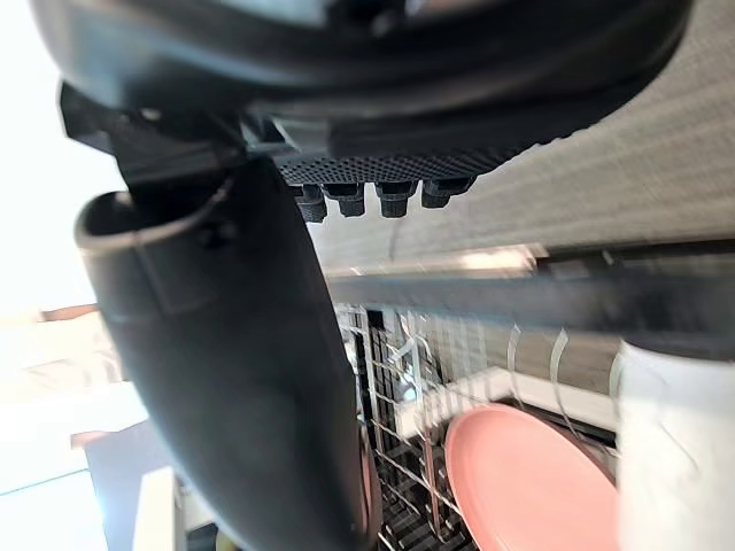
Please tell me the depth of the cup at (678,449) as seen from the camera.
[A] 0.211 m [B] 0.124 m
[B] 0.124 m

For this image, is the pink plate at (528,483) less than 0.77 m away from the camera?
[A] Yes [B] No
[A] Yes

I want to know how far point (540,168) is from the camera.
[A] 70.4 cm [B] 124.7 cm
[A] 70.4 cm

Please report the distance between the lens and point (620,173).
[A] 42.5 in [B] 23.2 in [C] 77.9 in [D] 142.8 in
[B] 23.2 in

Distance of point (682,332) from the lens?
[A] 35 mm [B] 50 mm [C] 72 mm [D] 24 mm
[C] 72 mm

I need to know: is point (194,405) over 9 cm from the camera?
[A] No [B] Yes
[A] No

